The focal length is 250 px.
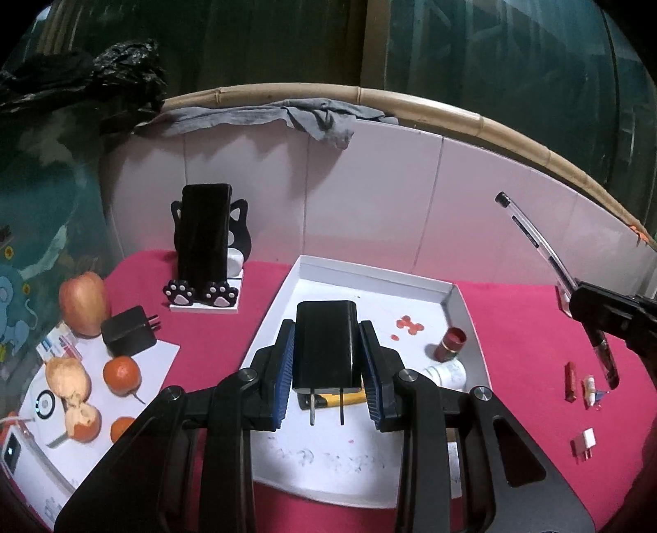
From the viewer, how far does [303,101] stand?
11.61 inches

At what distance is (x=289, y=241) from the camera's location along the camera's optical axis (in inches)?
15.78

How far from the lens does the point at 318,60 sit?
365 millimetres

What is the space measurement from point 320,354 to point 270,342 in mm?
193

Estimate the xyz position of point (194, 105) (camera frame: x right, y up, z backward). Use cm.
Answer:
(-20.2, 25.1, -29.2)

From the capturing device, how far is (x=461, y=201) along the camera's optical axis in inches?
14.15

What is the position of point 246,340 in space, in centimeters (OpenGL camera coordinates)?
(-9.4, -8.6, -28.3)

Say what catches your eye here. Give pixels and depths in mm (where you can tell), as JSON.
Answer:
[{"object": "pen", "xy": [546, 254]}, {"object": "white plug", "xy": [585, 441]}, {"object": "white tray", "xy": [472, 324], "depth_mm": 282}, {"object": "cat stand", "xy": [205, 246], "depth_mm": 308}, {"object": "apple", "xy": [82, 304]}, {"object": "black plug adapter", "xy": [327, 345], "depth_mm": 105}]

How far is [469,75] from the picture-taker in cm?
39.0

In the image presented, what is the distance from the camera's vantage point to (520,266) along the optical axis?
1.385ft

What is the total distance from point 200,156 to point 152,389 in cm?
32.4

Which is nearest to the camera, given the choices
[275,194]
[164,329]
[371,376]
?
[371,376]

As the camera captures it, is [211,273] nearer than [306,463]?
No

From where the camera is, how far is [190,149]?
315mm

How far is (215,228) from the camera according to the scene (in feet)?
1.02

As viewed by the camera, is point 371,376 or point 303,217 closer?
point 371,376

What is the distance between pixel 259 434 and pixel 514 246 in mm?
522

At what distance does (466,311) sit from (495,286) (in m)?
0.20
